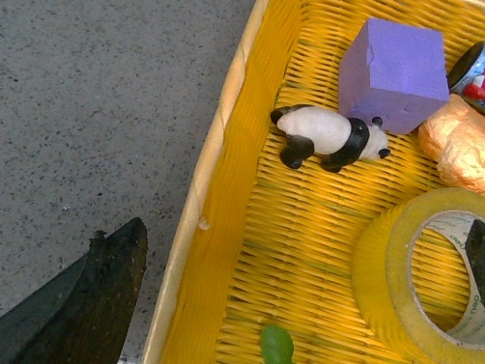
Question: Which border of the image, left or right, is nearer to the tape?
Answer: right

Question: Would shoving the tape leftward bring it closer to the middle of the picture?
Answer: yes

